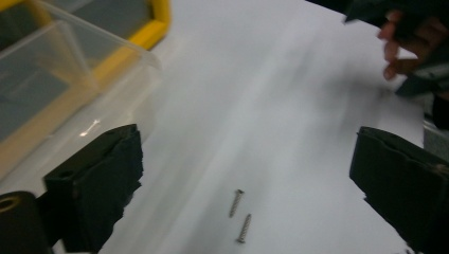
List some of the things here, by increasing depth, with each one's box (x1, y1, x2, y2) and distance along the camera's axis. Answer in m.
clear plastic container: [0, 4, 160, 179]; 0.188 m
silver metal screw: [237, 214, 251, 243]; 0.195 m
silver metal screw: [230, 189, 245, 218]; 0.207 m

